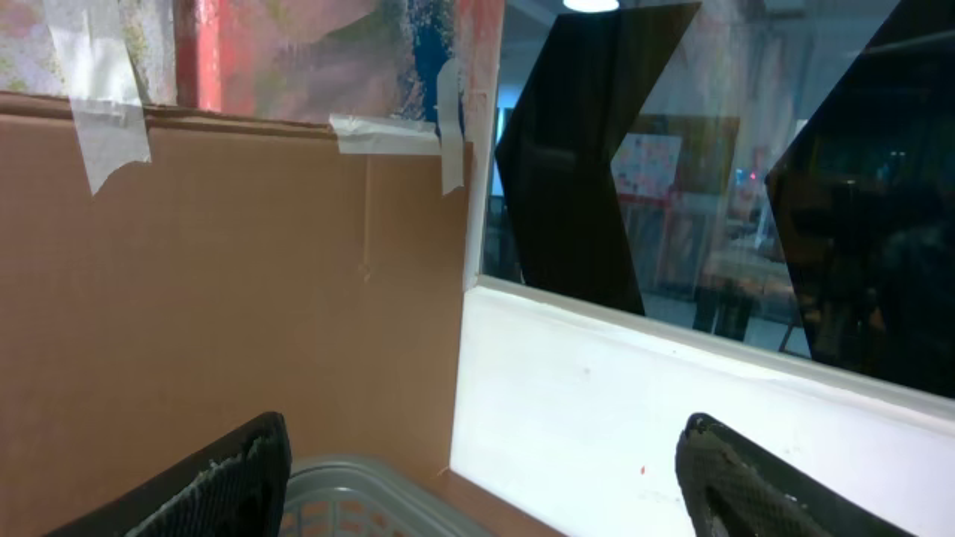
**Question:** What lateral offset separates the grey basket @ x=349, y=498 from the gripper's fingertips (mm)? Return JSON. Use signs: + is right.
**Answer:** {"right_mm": -130}

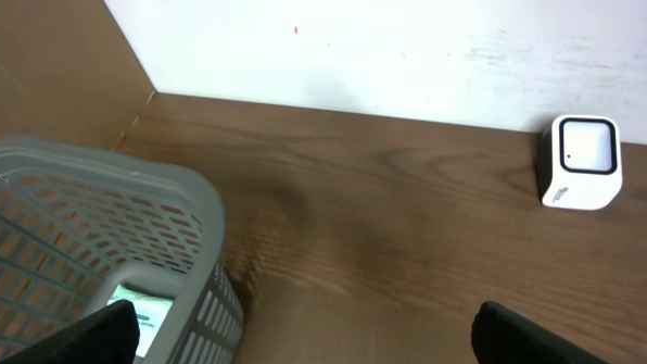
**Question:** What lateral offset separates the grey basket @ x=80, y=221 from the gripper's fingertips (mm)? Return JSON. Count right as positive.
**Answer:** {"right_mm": -273}

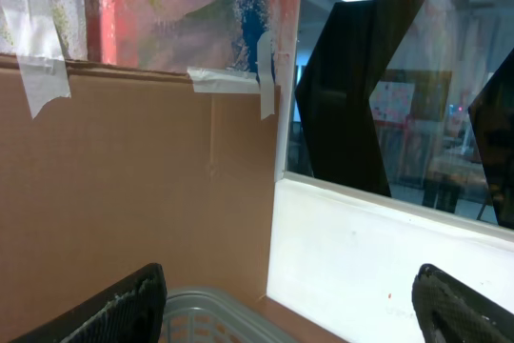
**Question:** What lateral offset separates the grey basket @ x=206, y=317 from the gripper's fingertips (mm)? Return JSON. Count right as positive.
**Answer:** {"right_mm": -126}

